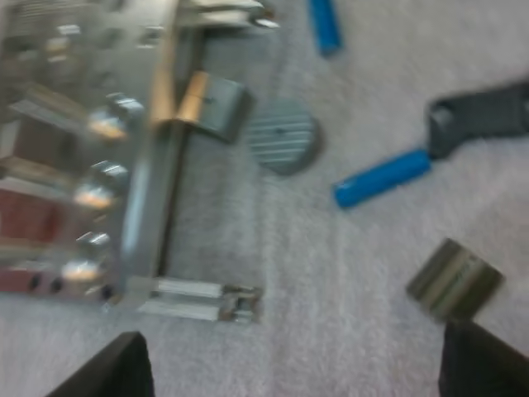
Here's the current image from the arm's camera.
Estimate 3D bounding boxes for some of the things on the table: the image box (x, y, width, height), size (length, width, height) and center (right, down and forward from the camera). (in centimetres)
- blue cylinder: [334, 150, 97, 58]; [6.4, 1.7, 1.6]; [7.9, -1.2, 33.5] cm
- round gray ribbed knob: [247, 99, 70, 76]; [4.7, 4.6, 2.8]; [1.7, -4.2, 36.3] cm
- small square metal block: [177, 71, 73, 71]; [4.5, 4.2, 2.9]; [-3.6, -6.9, 39.2] cm

